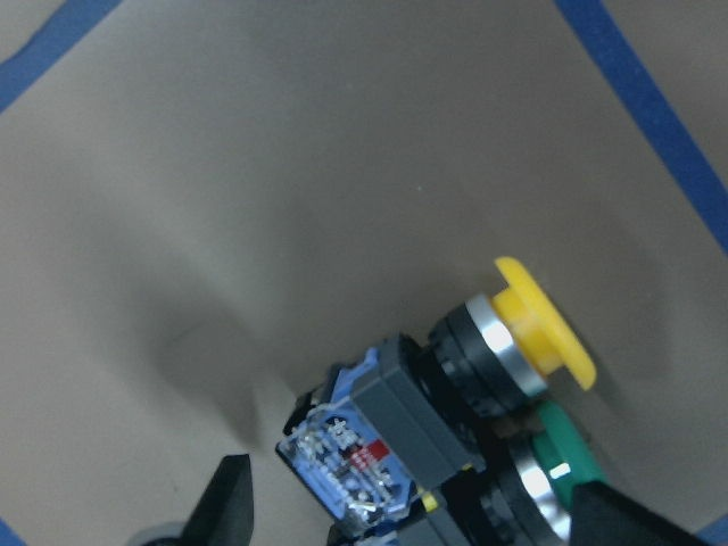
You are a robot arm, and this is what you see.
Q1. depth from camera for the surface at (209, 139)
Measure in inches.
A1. about 5.9 in

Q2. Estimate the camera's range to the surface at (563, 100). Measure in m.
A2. about 0.145 m

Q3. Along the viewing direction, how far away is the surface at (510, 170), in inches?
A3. about 5.9 in

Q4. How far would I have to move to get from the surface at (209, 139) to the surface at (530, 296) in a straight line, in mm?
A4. about 98 mm

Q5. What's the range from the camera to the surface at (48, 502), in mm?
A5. about 174 mm

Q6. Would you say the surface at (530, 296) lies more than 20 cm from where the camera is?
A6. no

